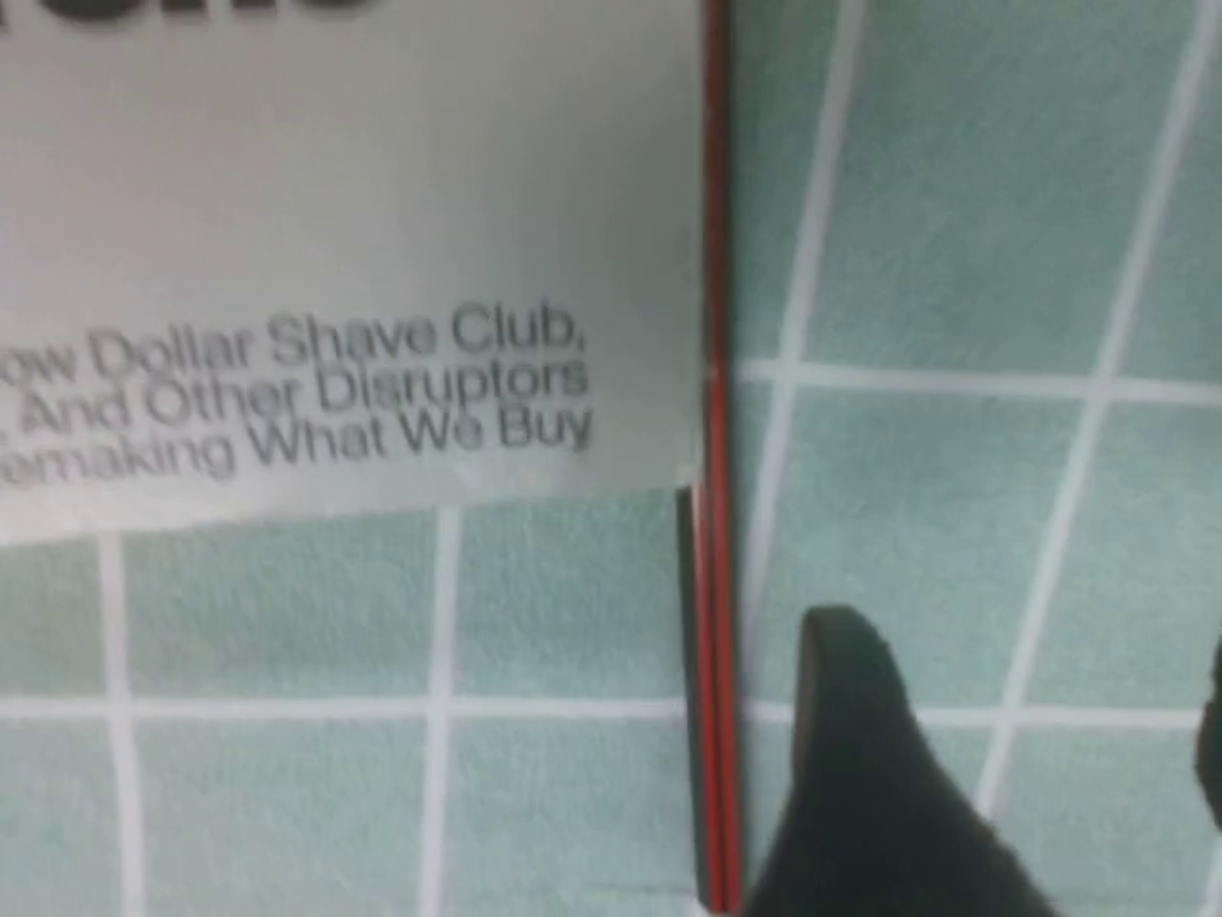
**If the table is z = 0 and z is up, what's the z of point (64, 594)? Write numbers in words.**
Zero centimetres

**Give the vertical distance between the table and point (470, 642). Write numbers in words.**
Zero centimetres

